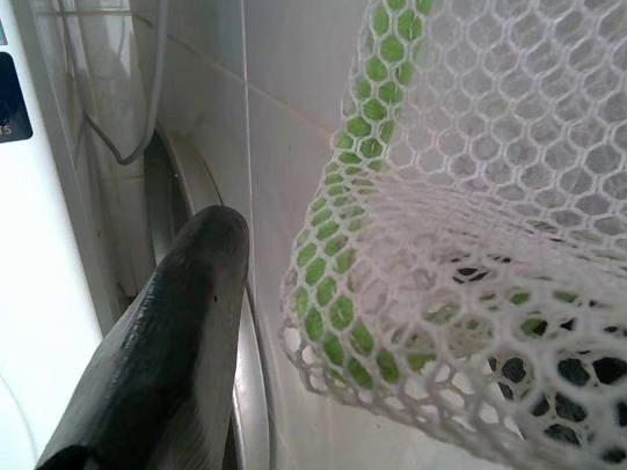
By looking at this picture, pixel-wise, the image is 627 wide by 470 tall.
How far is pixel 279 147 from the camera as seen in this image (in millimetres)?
315

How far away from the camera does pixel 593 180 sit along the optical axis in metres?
0.11

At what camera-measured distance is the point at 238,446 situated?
0.41m

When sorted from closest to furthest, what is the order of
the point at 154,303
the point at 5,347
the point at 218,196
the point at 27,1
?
1. the point at 154,303
2. the point at 27,1
3. the point at 5,347
4. the point at 218,196

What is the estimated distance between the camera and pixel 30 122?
7.37 inches

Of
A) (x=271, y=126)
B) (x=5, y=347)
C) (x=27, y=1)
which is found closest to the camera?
(x=27, y=1)

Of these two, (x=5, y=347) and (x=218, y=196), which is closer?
(x=5, y=347)

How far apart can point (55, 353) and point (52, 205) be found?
0.280 ft

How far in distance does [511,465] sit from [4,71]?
8.17 inches

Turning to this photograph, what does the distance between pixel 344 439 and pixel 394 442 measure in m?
0.07

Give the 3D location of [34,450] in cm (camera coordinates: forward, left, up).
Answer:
(26.6, 16.1, -12.5)

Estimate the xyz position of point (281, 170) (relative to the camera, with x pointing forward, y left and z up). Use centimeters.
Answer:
(32.2, 2.3, 4.5)

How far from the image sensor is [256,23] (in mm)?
304

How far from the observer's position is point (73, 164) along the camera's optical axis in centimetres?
20.5

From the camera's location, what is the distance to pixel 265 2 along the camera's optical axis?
0.944 ft

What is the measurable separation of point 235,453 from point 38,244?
288mm

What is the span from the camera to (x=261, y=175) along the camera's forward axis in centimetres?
35.0

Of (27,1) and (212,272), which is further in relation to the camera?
(27,1)

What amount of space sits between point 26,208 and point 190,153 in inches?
9.52

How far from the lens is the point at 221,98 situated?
14.77 inches

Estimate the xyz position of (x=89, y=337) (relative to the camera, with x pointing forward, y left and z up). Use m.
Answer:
(0.245, 0.119, -0.054)

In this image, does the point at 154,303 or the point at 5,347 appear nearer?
the point at 154,303
